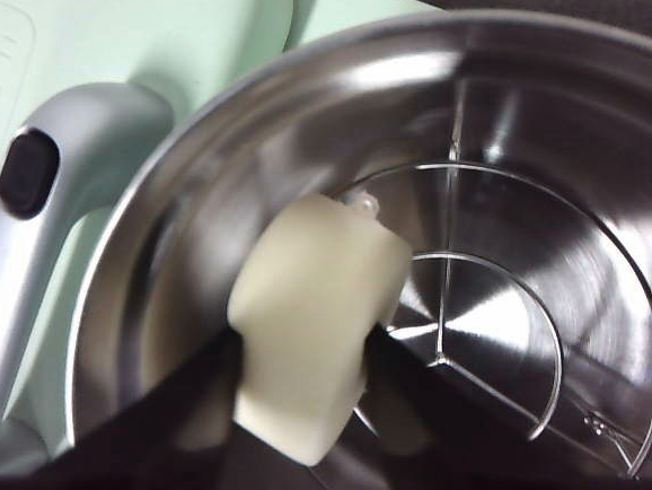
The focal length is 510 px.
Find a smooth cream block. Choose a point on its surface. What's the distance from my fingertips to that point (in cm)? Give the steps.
Where the fingertips would meet: pixel (304, 339), depth ≈ 12.3 cm
Smooth cream block: pixel (322, 276), depth ≈ 10.8 cm
Forward = object depth − fingertip depth = 10.8 − 12.3 = -1.5 cm
Right of the fingertips ≈ 0.4 cm
Down from the fingertips ≈ -1.7 cm
Distance = √(forward² + right² + down²) = √((-1.5)² + 0.4² + (-1.7)²) = 2.3 cm
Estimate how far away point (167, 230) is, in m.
0.112
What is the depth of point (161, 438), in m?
0.076
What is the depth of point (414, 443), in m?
0.085
